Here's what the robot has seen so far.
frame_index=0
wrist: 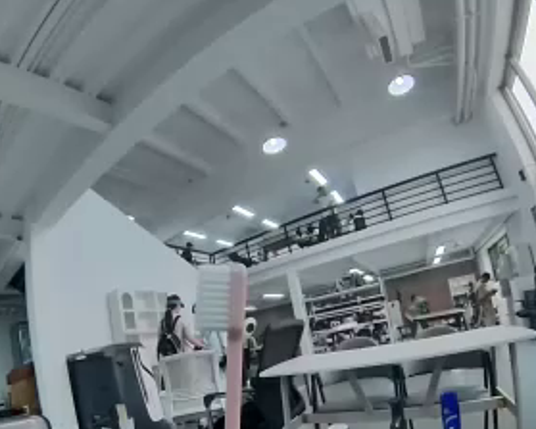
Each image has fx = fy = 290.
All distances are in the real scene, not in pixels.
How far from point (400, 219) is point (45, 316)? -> Straight line: 6.12 m.
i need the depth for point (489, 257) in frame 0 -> The depth is 5.38 m.
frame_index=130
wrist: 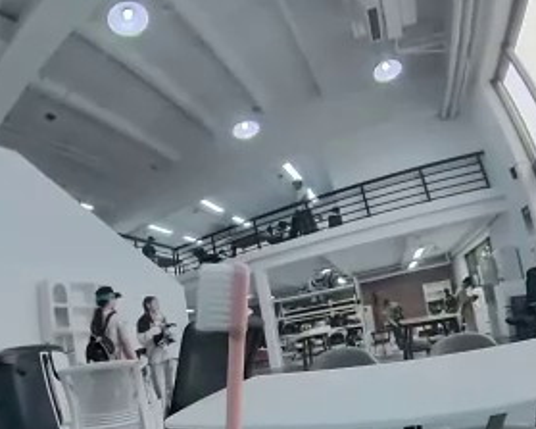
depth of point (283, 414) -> Point (283, 414) sits about 0.48 m away.
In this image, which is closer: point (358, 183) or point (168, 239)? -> Point (358, 183) is nearer.
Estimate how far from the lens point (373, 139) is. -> I'd estimate 6.13 m.
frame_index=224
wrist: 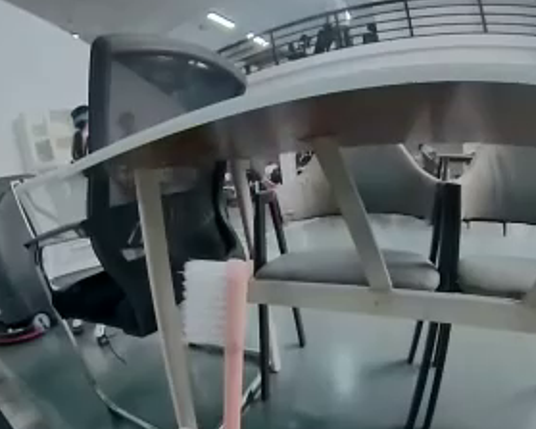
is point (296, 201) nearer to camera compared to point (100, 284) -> Nope
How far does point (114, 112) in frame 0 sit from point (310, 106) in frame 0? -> Estimated: 5.68 m.
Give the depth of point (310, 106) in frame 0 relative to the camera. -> It's 6.85 m away.
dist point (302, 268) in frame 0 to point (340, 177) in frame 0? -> Approximately 2.27 m.
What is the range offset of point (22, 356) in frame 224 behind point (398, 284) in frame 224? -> Looks like 0.60 m.
